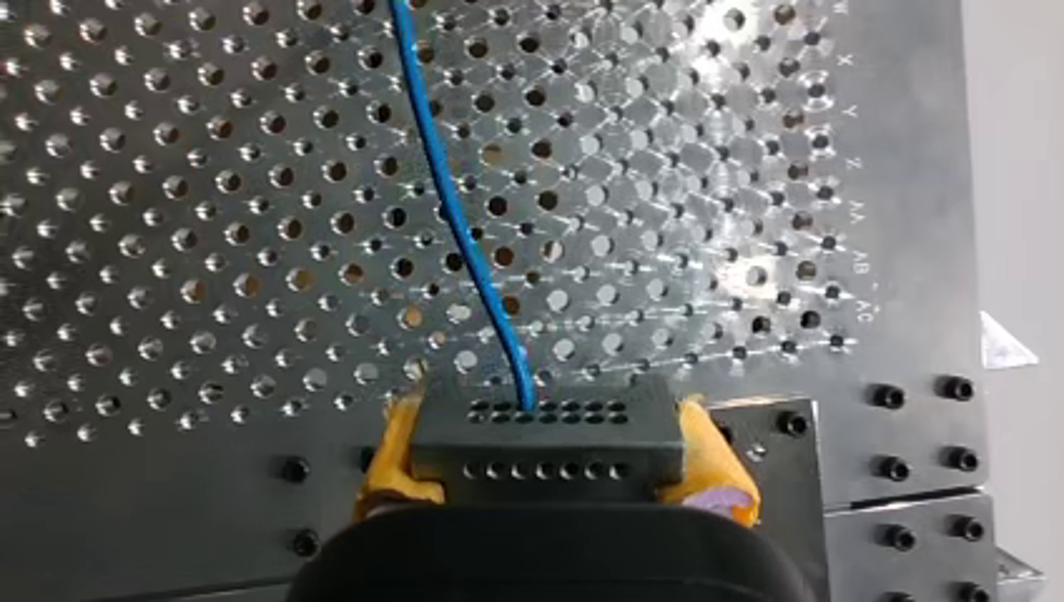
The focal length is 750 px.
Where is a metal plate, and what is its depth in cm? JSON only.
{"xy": [877, 570], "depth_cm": 31.9}
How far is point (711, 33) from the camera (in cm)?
29.3
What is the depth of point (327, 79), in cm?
28.7
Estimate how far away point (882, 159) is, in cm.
30.2
